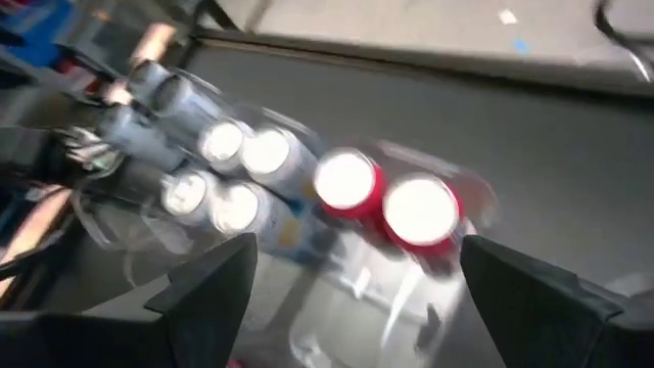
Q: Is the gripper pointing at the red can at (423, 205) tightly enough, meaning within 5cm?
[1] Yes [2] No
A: [2] No
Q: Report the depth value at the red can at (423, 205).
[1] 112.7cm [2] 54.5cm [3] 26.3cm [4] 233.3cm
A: [3] 26.3cm
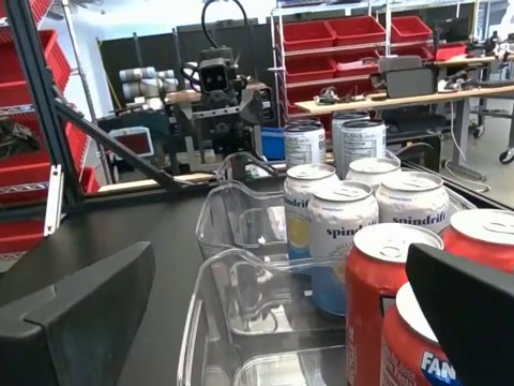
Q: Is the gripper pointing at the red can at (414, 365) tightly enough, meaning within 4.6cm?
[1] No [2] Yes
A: [1] No
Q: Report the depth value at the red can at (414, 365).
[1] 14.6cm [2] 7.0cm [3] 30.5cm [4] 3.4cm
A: [1] 14.6cm
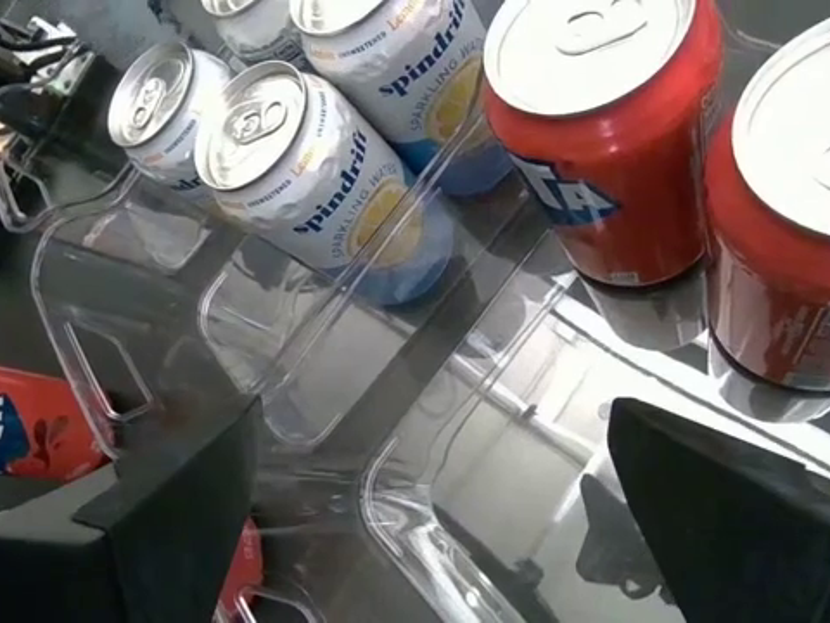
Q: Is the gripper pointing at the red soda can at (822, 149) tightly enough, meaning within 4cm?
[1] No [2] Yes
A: [1] No
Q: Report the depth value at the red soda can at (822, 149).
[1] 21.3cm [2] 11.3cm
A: [2] 11.3cm
